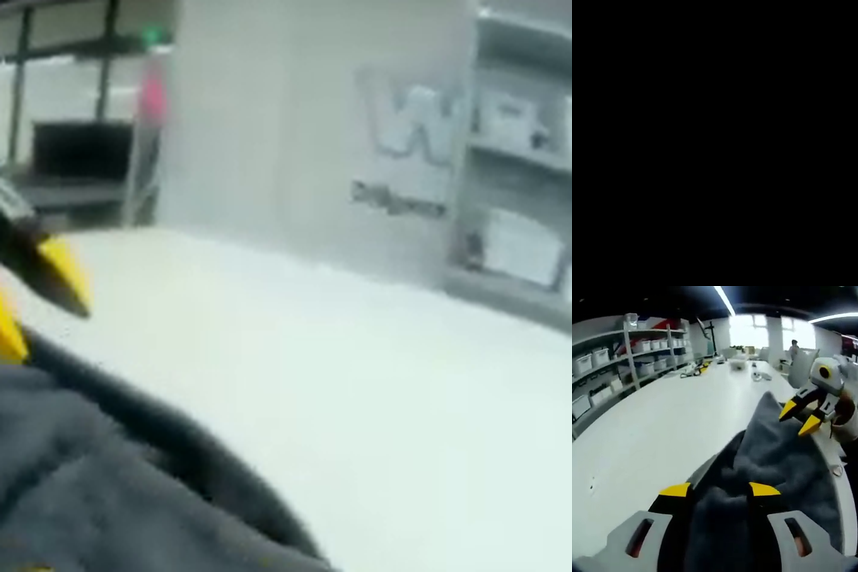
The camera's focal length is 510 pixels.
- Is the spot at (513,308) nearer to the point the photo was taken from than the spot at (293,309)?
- No
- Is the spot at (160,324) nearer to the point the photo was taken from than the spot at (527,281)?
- Yes
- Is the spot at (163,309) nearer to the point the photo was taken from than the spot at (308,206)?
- Yes
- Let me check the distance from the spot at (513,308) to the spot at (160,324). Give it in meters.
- 2.31 meters
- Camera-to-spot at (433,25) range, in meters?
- 2.47 meters
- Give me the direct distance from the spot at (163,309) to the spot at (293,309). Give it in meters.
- 0.19 meters
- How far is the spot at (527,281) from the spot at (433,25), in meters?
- 1.40 meters
